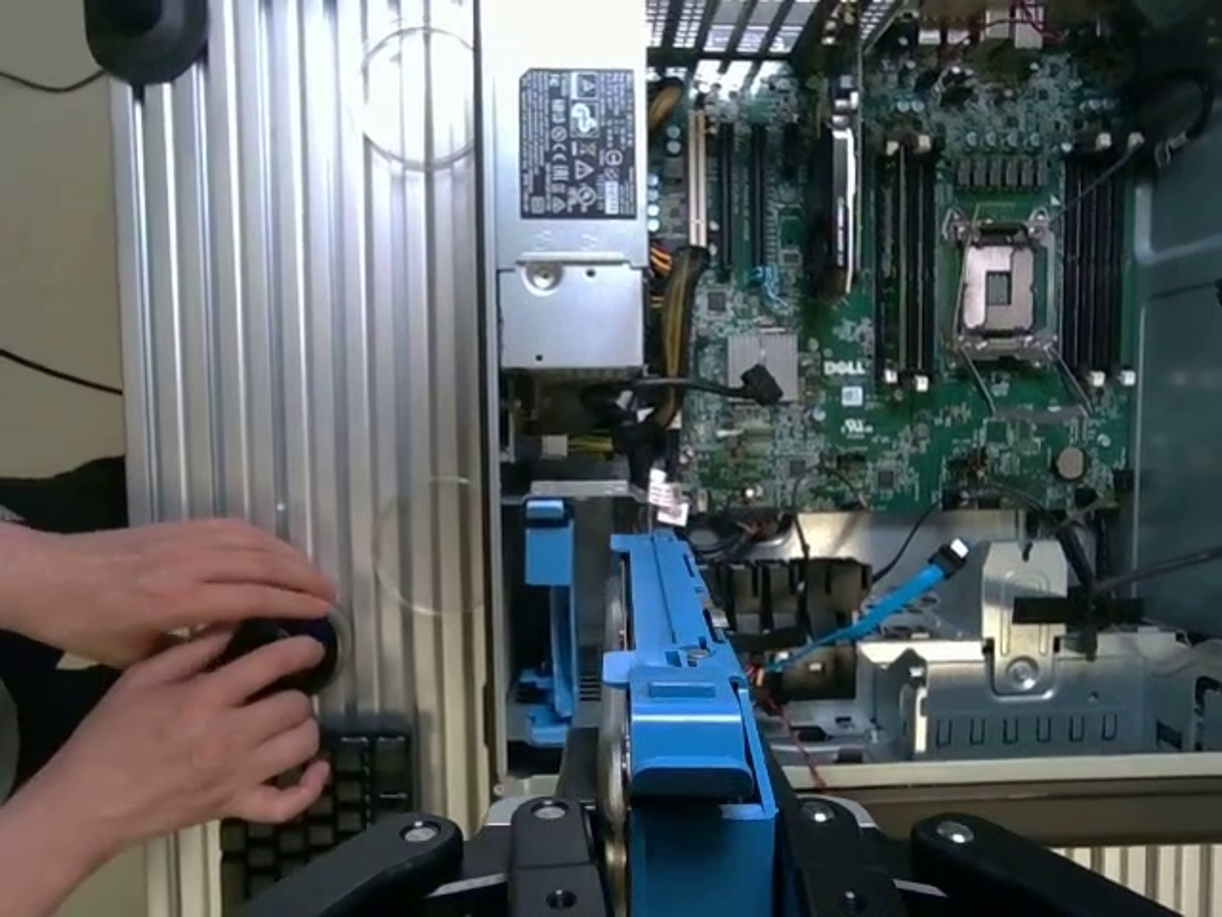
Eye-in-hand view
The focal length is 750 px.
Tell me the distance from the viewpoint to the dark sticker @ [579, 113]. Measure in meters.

0.323 meters

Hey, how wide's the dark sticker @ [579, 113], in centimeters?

4.9 centimeters

